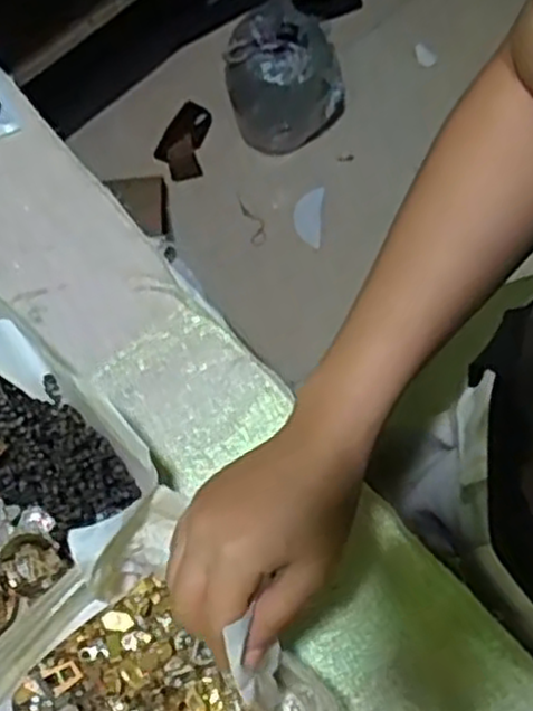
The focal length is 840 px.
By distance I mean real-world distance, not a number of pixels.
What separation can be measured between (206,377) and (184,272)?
0.237 ft

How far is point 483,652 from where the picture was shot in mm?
486

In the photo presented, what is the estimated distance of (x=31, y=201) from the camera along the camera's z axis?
1.971 feet

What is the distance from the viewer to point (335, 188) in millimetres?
1410

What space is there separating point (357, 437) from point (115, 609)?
186 mm

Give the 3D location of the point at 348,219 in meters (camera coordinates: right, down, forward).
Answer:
(0.129, -0.207, 1.409)

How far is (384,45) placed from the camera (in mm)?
1486

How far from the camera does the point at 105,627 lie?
458 mm

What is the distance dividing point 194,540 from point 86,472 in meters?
0.13

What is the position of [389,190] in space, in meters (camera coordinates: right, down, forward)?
(0.194, -0.252, 1.417)

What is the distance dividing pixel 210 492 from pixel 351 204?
3.538 ft

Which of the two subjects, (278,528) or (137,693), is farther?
(137,693)

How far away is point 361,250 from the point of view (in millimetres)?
1392

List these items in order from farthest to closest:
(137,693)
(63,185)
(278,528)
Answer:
(63,185)
(137,693)
(278,528)

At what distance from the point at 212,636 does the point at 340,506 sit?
82 mm

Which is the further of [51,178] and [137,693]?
[51,178]

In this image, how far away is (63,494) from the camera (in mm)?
476

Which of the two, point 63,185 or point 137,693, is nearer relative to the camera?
point 137,693

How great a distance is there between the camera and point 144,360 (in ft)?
1.85

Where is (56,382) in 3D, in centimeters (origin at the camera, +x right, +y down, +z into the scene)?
(-12.8, 1.8, 51.3)

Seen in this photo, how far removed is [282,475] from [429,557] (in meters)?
0.18

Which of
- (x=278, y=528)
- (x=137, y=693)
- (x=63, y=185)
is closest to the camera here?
(x=278, y=528)

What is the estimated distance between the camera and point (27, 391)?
1.661 ft
